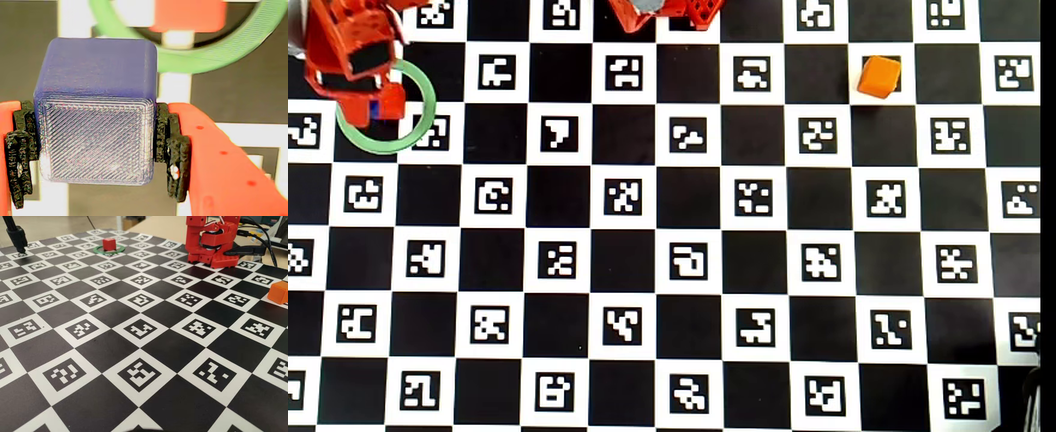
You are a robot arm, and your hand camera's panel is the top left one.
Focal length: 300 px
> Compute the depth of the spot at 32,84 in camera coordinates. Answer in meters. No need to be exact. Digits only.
0.19
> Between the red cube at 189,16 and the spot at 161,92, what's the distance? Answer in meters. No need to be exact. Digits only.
0.05
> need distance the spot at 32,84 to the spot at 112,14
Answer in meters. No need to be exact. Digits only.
0.07
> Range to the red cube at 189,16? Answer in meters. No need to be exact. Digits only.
0.17
